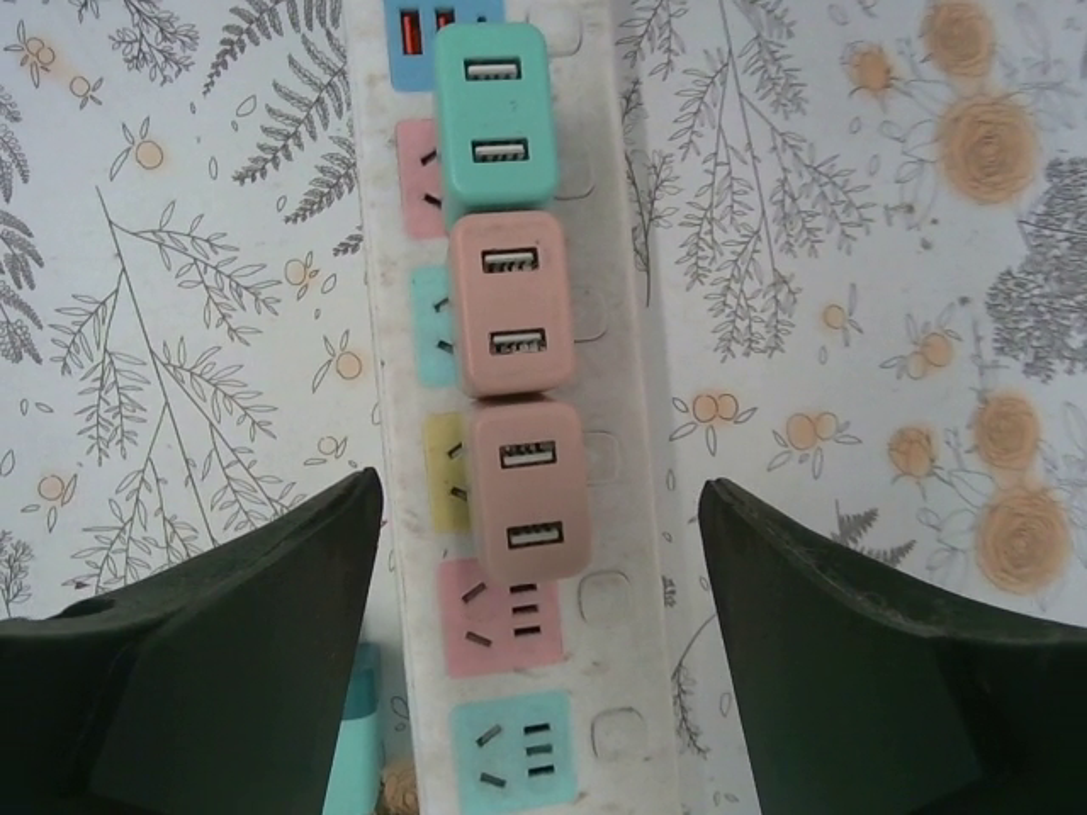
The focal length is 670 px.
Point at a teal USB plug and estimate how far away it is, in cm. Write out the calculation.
Pixel: (493, 80)
Edge pixels: (438, 126), (553, 116)
Size in the image = sqrt((553 - 438)^2 + (126 - 116)^2) = 115 px
True size ≈ 2.5 cm
Depth = focal length * true size / size in the image = 670 * 2.5 / 115 = 14.6 cm
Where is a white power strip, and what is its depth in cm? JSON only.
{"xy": [613, 669], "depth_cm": 19.8}
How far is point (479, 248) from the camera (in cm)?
14.6
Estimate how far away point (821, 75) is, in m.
0.238
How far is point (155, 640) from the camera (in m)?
0.064
